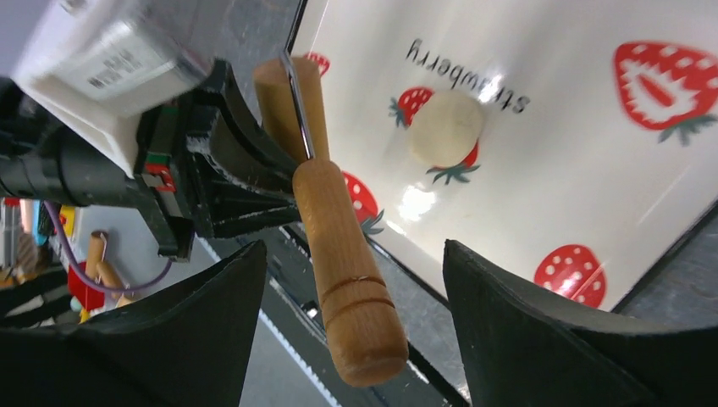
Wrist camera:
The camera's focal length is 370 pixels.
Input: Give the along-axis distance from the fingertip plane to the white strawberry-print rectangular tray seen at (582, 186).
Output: 8.5cm
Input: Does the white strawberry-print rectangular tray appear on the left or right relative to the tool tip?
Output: right
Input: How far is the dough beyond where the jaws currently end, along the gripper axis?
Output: 15.6cm
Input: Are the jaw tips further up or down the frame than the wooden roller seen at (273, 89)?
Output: down
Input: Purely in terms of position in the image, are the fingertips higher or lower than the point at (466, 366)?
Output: higher
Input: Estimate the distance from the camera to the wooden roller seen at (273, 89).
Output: 20.8cm
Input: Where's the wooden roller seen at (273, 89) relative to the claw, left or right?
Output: left
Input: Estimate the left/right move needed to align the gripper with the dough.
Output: right: 7.4cm
